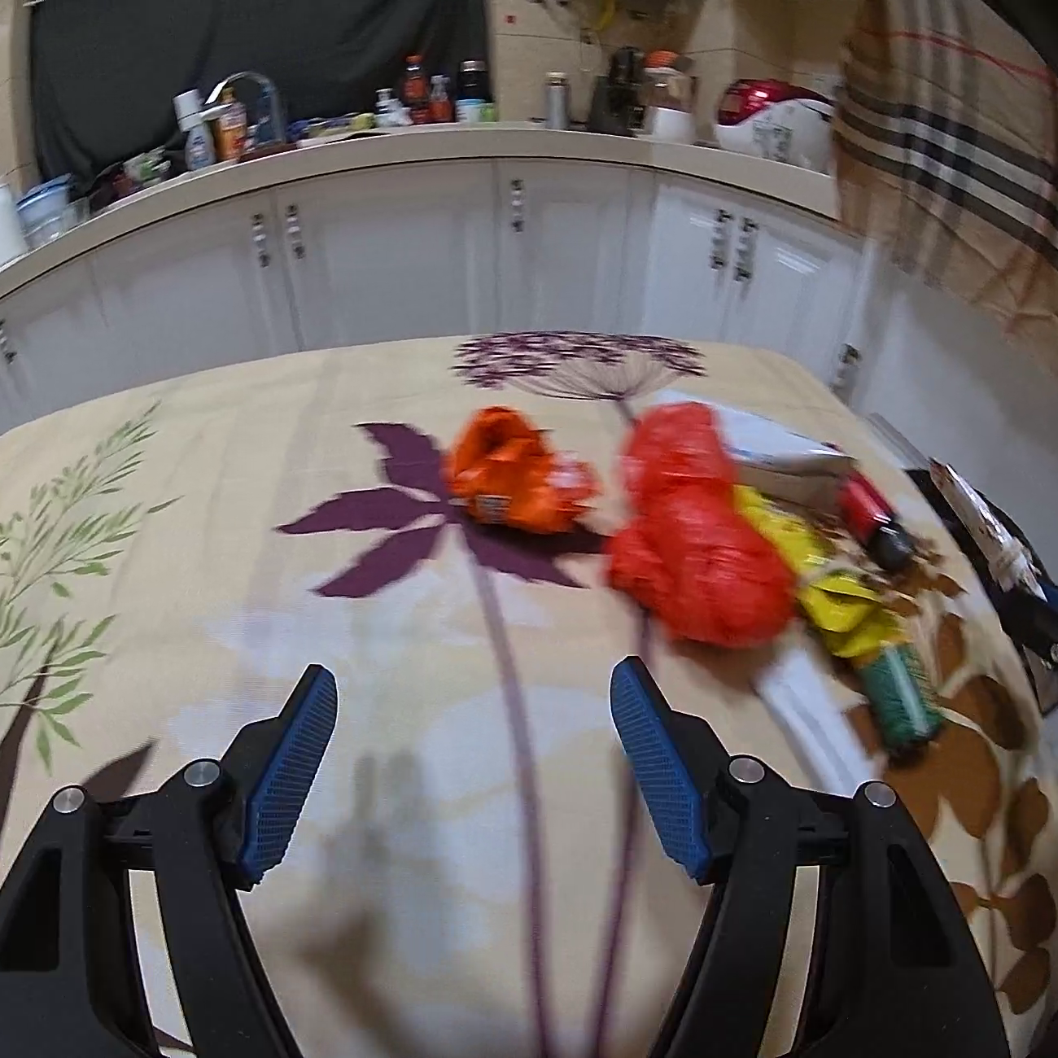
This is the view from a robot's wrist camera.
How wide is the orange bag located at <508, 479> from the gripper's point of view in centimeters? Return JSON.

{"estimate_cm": 3.8}

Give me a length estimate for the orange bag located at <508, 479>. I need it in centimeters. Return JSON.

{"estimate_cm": 5.5}

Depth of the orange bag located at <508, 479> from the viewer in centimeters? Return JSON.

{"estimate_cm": 18.0}

